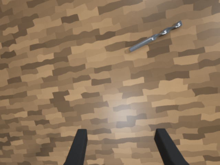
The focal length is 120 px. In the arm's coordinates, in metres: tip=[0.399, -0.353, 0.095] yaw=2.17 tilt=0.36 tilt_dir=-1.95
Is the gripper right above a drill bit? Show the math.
Drill bit: at (154, 37)
Spot straight below the gripper: (128, 92)
Offset right in the image ≈ 0.037 m
Offset up in the image ≈ 0.091 m
Image right, in the arm's axes = (cos(yaw), sin(yaw)) = (cos(2.17), sin(2.17)) = (-0.564, 0.826)
Image up, in the arm's axes = (-sin(yaw), cos(yaw)) = (-0.826, -0.564)
Move = offset right × image right + offset up × image up = 0.037 × (-0.564, 0.826) + 0.091 × (-0.826, -0.564) = (-0.096, -0.021) m
New position = tip + move = (0.399, -0.353) + (-0.096, -0.021) = (0.303, -0.374) m
Distance to move = √((-0.096)² + (-0.021)²) = 0.098 m
Lined up (within 0.02 m)? 0.098 ≥ 0.02, so no
